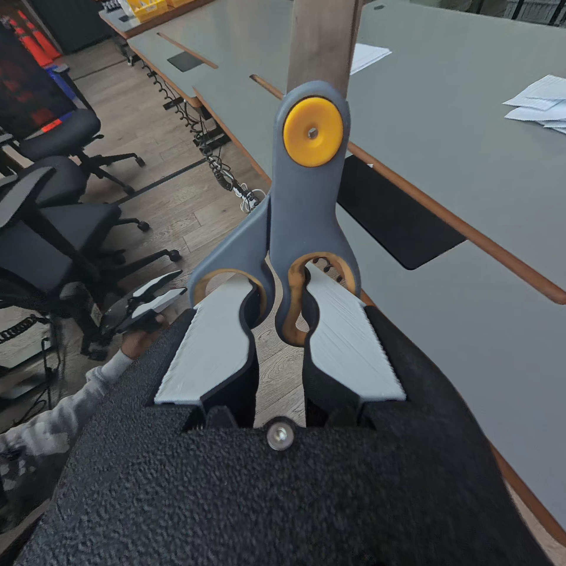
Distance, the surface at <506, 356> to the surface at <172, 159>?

Approximately 2437 mm

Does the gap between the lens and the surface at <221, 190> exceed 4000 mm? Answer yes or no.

No

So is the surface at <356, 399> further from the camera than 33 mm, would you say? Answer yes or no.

Yes

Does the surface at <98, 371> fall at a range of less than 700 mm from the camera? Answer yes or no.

Yes

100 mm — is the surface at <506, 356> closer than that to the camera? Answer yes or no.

No

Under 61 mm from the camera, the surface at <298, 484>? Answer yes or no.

Yes

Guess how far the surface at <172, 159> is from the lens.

Approximately 2045 mm

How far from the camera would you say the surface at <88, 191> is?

Approximately 2042 mm

